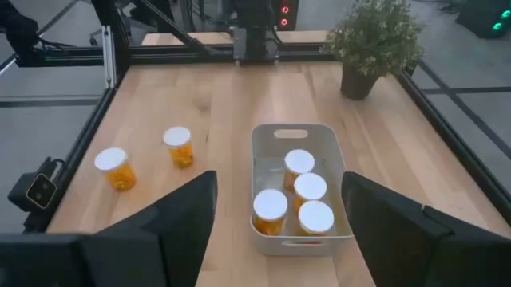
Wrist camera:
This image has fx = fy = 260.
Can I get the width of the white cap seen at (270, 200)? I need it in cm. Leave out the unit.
4.4
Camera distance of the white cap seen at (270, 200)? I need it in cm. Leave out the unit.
34.3
